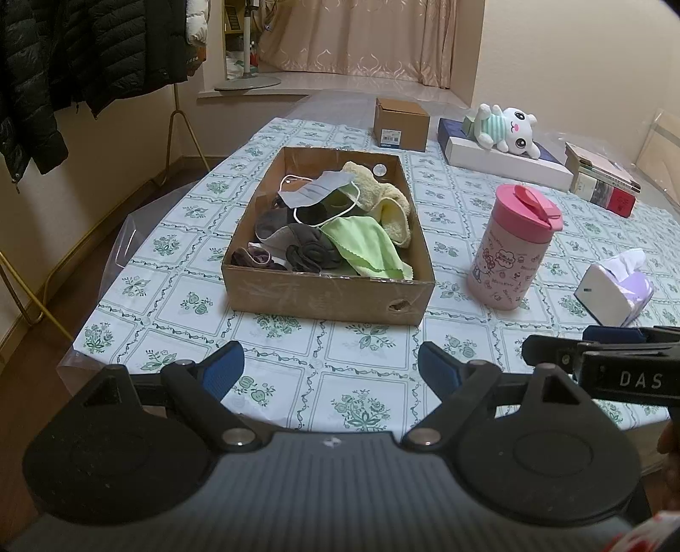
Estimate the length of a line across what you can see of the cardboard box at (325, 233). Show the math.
Real span ~ 22.0 cm
Endpoints: (237, 226), (425, 243)
Span in the image = sqrt((425 - 237)**2 + (243 - 226)**2) = 189 px
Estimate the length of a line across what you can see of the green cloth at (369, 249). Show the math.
Real span ~ 5.4 cm
Endpoints: (351, 265), (387, 235)
Span in the image = sqrt((387 - 351)**2 + (265 - 235)**2) = 47 px
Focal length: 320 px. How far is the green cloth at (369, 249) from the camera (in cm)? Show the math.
Distance from the camera = focal length * real span / span in the image = 320 * 5.4 / 47 = 36.8 cm
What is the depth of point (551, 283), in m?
0.40
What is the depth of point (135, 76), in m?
0.65
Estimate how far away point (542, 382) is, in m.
0.07
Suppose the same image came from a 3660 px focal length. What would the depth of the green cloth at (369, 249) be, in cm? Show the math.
Distance from the camera = focal length * real span / span in the image = 3660 * 5.4 / 47 = 420.5 cm
